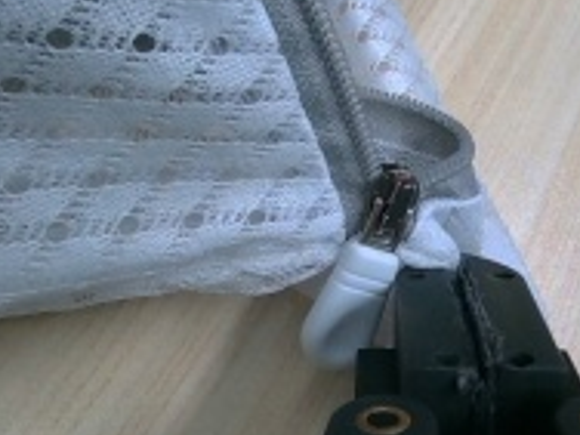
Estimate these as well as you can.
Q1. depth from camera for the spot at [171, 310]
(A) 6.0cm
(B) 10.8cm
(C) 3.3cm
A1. (B) 10.8cm

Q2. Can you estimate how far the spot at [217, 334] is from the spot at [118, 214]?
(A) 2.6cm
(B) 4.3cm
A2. (A) 2.6cm

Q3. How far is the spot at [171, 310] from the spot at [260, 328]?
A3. 1.4cm

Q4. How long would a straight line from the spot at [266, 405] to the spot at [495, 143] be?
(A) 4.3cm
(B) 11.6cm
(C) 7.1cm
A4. (C) 7.1cm

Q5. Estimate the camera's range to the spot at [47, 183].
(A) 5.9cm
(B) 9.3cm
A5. (B) 9.3cm

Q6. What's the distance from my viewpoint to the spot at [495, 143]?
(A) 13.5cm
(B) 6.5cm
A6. (A) 13.5cm

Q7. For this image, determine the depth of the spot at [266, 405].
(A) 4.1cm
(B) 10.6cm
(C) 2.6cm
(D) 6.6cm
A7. (B) 10.6cm

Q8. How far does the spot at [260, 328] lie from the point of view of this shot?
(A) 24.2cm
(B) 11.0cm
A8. (B) 11.0cm

